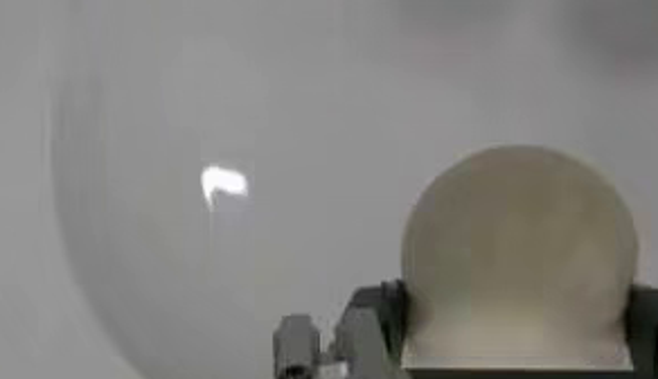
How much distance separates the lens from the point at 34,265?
0.383m

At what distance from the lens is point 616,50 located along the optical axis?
33.5 centimetres

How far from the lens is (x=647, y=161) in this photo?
13.58 inches

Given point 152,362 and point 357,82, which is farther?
point 152,362

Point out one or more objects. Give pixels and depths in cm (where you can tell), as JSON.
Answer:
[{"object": "plate", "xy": [246, 111], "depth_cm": 35.6}, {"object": "baozi", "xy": [521, 249]}]

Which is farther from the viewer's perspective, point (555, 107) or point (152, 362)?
point (152, 362)

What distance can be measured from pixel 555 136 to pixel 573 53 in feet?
0.137

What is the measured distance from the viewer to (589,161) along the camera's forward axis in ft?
1.147

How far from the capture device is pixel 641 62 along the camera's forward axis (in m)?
0.334

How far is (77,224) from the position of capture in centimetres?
37.2

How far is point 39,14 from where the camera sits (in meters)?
0.358

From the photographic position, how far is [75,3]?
1.091 ft

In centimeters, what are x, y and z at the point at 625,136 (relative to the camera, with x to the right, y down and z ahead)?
(14.6, -2.5, 34.5)

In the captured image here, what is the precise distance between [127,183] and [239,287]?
0.233 feet

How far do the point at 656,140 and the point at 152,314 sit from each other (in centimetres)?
25.9

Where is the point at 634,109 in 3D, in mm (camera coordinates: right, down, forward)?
(149, -38, 341)

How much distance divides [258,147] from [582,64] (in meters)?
0.160
